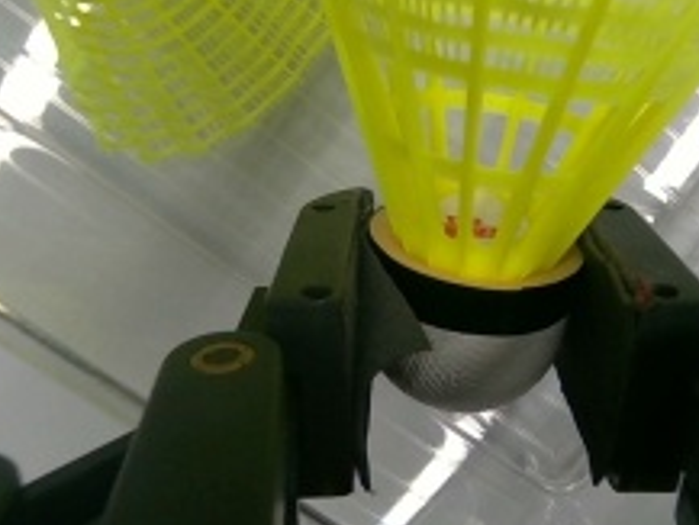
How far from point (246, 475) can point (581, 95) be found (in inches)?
2.03

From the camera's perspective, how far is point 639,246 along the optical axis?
94 mm

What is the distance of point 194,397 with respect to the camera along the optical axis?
7.2 centimetres

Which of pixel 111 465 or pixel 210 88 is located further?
pixel 210 88

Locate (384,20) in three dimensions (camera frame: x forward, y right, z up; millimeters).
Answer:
(76, 4, 26)

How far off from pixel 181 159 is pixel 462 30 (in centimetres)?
9.0

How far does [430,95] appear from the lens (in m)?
0.081

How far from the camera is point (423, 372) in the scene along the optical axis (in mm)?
98

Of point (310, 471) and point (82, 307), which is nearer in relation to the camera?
point (310, 471)

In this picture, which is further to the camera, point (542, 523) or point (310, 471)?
point (542, 523)

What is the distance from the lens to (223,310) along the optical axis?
0.154 m

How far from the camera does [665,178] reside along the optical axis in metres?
0.147

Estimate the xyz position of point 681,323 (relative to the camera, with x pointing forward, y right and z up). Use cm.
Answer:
(7.9, 3.9, -0.7)

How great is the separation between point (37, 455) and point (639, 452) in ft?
0.435

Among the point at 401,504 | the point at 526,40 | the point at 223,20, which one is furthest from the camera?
the point at 401,504

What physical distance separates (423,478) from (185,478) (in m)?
0.108

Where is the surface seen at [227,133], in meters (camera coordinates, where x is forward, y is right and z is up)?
(0.143, -0.024, 0.026)

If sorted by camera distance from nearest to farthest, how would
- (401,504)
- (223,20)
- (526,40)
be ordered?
(526,40) → (223,20) → (401,504)

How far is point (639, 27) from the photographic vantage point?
6.8 centimetres

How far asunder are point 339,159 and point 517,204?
0.067 meters

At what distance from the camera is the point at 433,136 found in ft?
0.275

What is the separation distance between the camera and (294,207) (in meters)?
0.150

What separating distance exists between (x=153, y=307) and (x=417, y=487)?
0.236 feet
